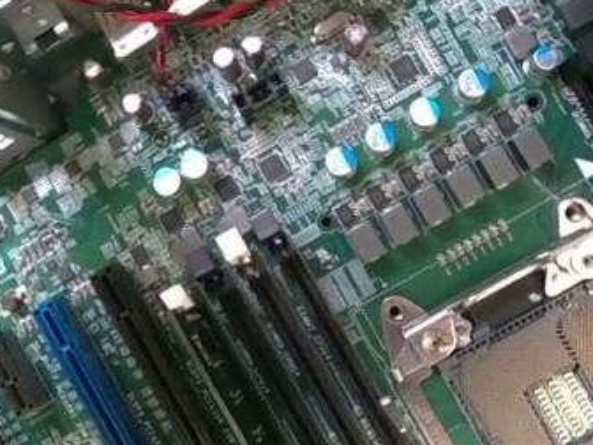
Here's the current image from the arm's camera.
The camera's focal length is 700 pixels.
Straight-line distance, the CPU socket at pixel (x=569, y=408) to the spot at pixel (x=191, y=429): 10.8 cm.
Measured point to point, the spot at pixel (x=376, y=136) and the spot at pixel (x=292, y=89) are 3.0 cm apart.
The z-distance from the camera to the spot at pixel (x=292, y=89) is 20.6 cm.
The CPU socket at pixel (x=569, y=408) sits 19.7 cm from the camera.
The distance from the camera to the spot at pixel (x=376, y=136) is 19.5 cm.
